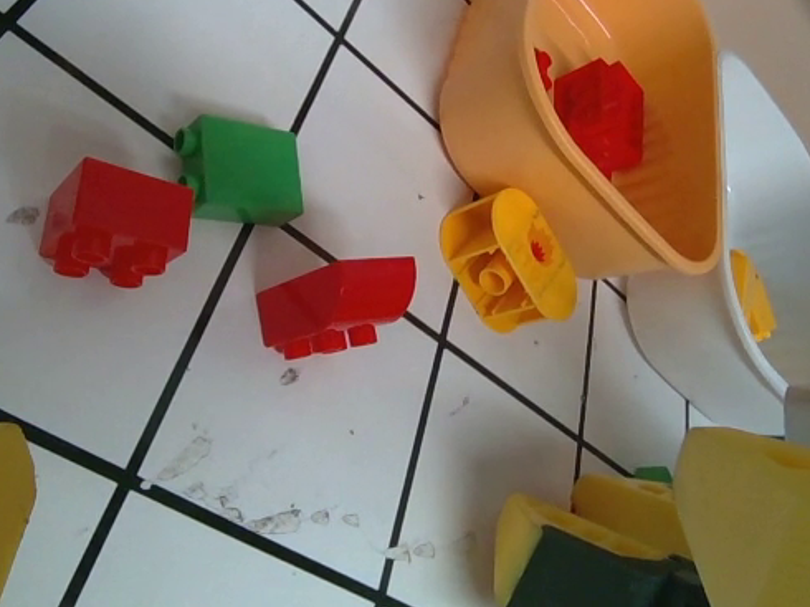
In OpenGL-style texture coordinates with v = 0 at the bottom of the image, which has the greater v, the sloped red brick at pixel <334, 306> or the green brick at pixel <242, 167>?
The green brick
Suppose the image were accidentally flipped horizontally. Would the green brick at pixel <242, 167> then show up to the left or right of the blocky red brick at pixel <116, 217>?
Left
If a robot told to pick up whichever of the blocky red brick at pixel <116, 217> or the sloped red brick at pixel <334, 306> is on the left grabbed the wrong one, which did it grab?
The sloped red brick
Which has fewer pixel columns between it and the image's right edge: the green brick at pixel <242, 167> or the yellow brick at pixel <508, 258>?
The yellow brick
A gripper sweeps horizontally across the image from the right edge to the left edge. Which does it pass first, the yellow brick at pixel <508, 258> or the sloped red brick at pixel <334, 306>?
The yellow brick
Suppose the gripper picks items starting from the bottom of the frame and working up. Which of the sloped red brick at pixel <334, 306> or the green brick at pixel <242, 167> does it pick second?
The green brick
